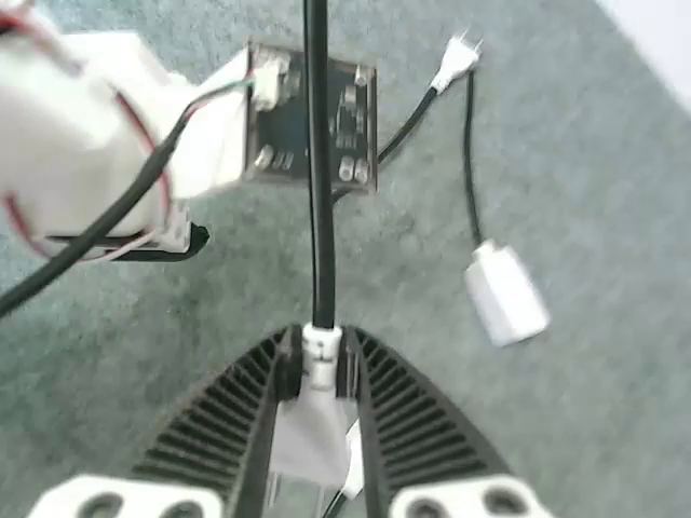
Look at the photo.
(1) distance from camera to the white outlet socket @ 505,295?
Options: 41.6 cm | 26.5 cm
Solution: 26.5 cm
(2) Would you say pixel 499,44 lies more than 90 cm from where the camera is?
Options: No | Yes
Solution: No
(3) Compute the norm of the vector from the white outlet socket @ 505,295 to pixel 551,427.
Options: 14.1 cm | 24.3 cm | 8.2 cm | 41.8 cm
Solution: 8.2 cm
